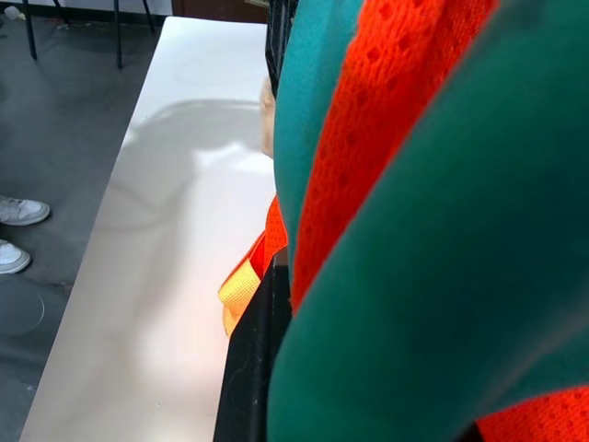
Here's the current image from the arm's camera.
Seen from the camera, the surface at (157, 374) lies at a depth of 22 cm.
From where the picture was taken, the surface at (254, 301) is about 8 cm away.
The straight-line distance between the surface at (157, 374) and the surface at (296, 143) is 20 cm.
